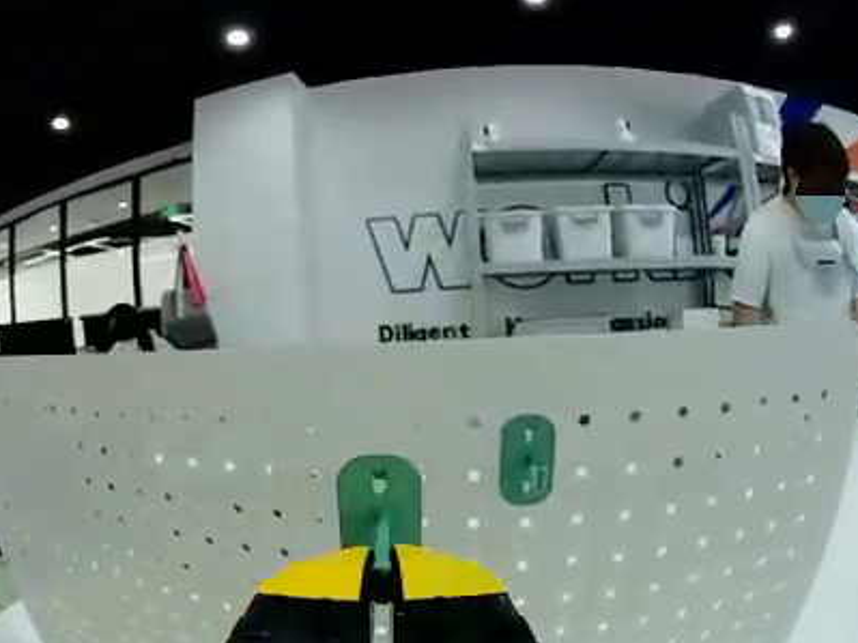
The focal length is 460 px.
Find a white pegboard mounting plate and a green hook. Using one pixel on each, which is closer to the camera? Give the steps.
White pegboard mounting plate: pixel (115, 452), depth: about 25.0 cm
Green hook: pixel (379, 499), depth: about 12.4 cm
Comparison: 12.4 < 25.0
Closer: green hook
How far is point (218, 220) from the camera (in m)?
2.55
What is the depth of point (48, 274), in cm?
381.4
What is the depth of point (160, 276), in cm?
346.8
